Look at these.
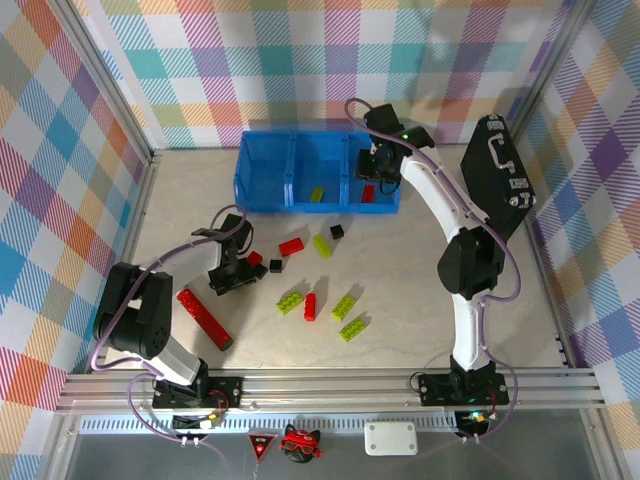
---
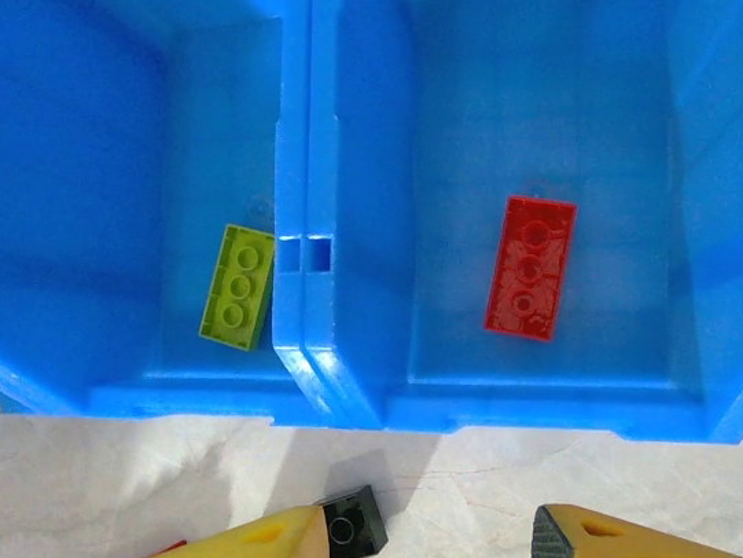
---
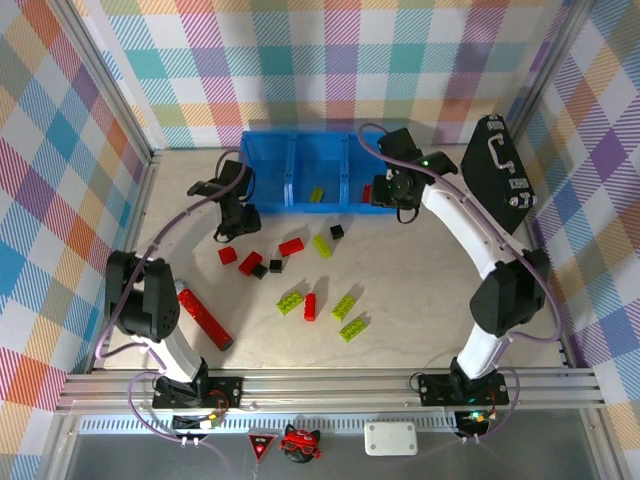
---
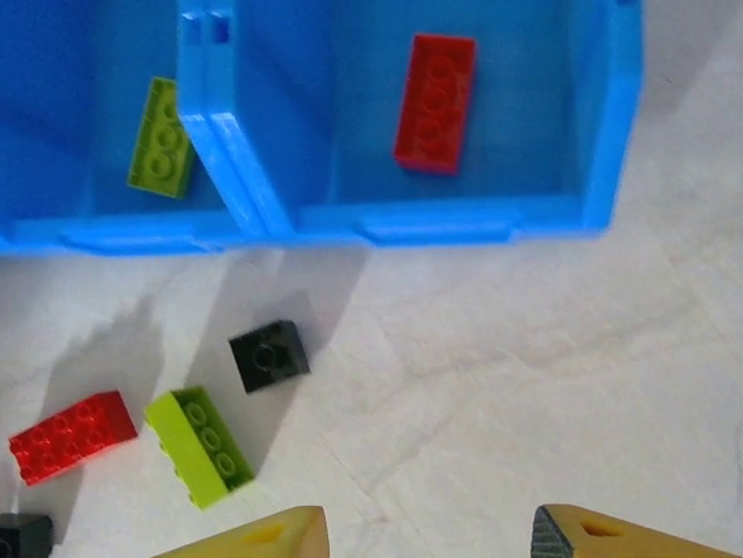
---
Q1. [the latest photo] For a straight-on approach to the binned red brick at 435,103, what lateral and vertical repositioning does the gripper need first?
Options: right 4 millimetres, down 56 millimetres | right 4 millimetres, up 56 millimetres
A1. right 4 millimetres, up 56 millimetres

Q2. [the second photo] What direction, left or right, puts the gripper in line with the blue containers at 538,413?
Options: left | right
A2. right

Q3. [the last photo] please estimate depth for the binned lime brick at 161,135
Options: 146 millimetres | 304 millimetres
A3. 304 millimetres

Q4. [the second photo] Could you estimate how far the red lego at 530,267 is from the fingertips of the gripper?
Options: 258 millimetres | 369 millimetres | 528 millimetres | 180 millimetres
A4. 180 millimetres

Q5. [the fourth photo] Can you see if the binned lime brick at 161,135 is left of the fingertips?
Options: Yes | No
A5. Yes

